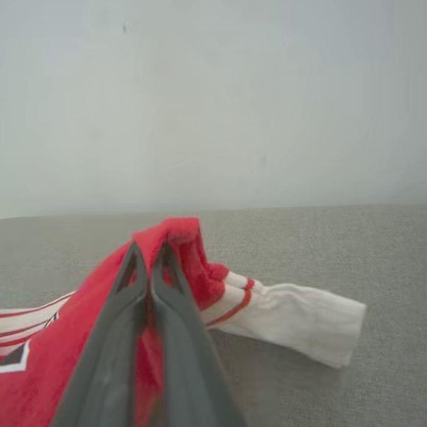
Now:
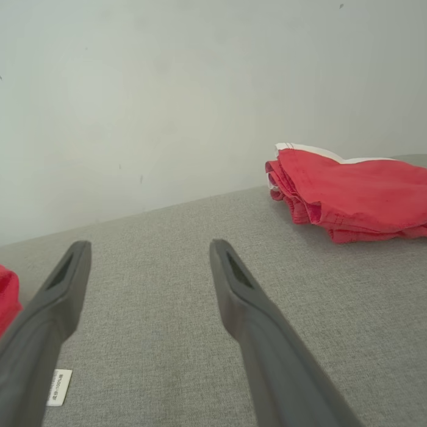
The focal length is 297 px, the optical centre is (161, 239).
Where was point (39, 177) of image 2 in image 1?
[150, 146]
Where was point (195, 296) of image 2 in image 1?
[349, 377]
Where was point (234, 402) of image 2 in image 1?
out of view
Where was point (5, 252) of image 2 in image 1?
[109, 231]
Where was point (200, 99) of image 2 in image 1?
[370, 71]
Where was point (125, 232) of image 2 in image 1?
[247, 241]
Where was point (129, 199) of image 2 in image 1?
[243, 183]
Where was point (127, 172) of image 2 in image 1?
[249, 152]
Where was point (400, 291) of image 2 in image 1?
out of view
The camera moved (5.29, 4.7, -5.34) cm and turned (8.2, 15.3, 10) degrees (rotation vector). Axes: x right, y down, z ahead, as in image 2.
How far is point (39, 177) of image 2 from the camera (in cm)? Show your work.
Same point in image 1: (150, 146)
Lens distortion: small
Corrected for the turn = (150, 146) rotated by (-8.2, -15.3, -10) degrees = (57, 198)
Parallax in y = 198 - 177 = 21 px
Pixels from centre = 198 - 239 = -41 px
Depth = (focal length * move down - pixels from centre * move ahead) / parallax = (297 * 4.7 - (-41) * (-5.34)) / 21 = (1395.9 - 218.94) / 21 = 1176.96 / 21 = 56.0 cm
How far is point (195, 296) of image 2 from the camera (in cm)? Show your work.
Same point in image 1: (349, 377)
Lens distortion: small
Corrected for the turn = (349, 377) rotated by (-8.2, -15.3, -10) degrees = (283, 383)
Parallax in x = 283 - 195 = 88 px
Pixels from centre = 283 - 161 = 122 px
Depth = (focal length * move right - pixels from centre * move ahead) / parallax = (297 * 5.29 - 122 * (-5.34)) / 88 = (1571.13 - (-651.48)) / 88 = 2222.61 / 88 = 25.3 cm
